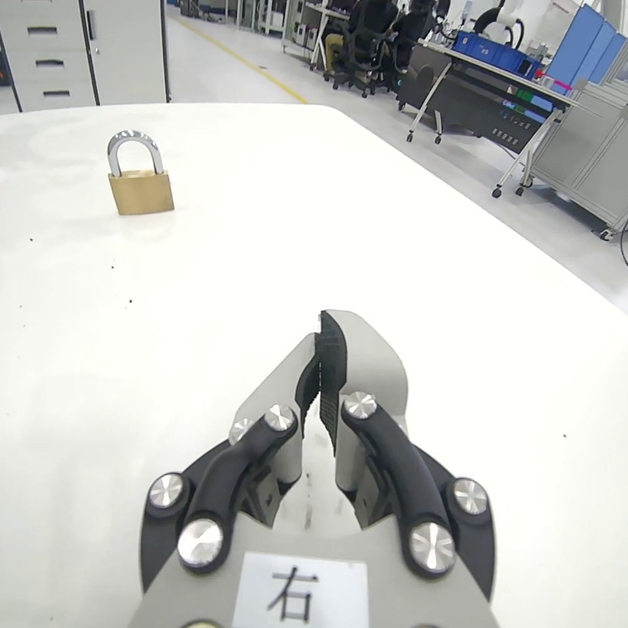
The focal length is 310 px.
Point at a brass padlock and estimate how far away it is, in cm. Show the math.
Location: (138, 191)
Endpoints: (130, 130), (145, 213)
Size in pixels = √((145 - 130)² + (213 - 130)²) = 84 px
Real size ≈ 6.2 cm
Distance from the camera = focal length · real size / size in pixels = 310 · 6.2 / 84 = 22.9 cm
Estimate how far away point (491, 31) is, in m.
2.862
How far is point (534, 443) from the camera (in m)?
0.181
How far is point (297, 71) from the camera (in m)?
3.934
